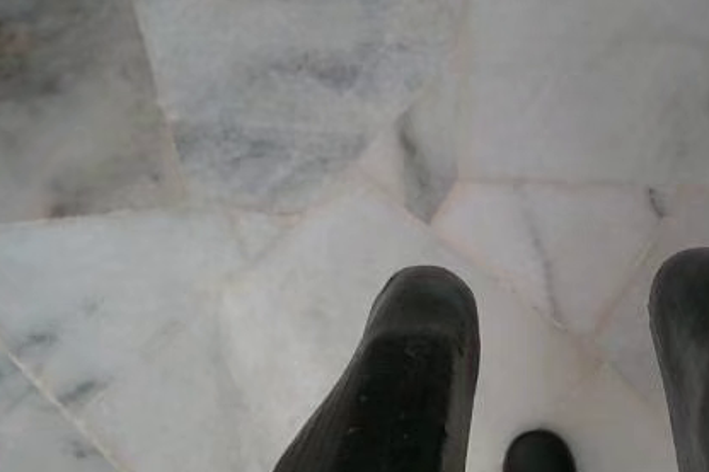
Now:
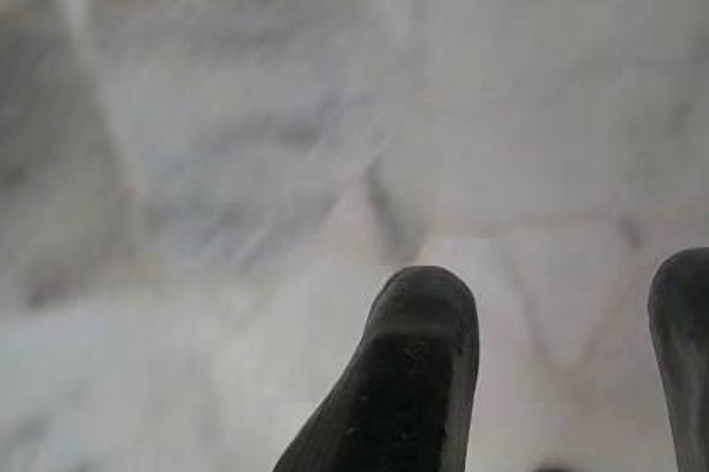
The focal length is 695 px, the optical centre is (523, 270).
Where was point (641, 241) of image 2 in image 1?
[666, 215]
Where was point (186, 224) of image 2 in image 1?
[215, 151]
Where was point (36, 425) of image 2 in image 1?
[48, 333]
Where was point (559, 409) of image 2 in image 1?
[567, 372]
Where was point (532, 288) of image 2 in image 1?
[553, 250]
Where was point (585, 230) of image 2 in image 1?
[611, 199]
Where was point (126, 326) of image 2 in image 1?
[146, 245]
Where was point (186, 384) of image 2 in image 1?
[200, 308]
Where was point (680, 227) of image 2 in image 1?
[707, 205]
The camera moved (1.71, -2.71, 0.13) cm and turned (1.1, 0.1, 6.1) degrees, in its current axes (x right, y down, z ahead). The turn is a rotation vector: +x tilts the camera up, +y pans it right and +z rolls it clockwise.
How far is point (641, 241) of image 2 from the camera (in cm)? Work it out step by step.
Match in image 1: (666, 215)
Lens distortion: small
With the camera's turn undone = (666, 215) rotated by (-1.1, -0.1, -6.1) degrees = (659, 214)
Disparity in y = 214 - 241 = -27 px
Pixels from centre = 214 - 270 = -56 px
Depth = (focal length * move down - pixels from centre * move ahead) / disparity = (695 * (-2.71) - (-56) * 0.13) / (-27) = (-1883.45 - (-7.28)) / (-27) = -1876.17 / (-27) = 69.5 cm
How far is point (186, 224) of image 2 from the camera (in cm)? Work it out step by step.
Match in image 1: (215, 151)
Lens distortion: small
With the camera's turn undone = (215, 151) rotated by (-1.1, -0.1, -6.1) degrees = (204, 198)
Disparity in y = 198 - 224 = -26 px
Pixels from centre = 198 - 270 = -72 px
Depth = (focal length * move down - pixels from centre * move ahead) / disparity = (695 * (-2.71) - (-72) * 0.13) / (-26) = (-1883.45 - (-9.36)) / (-26) = -1874.09 / (-26) = 72.1 cm
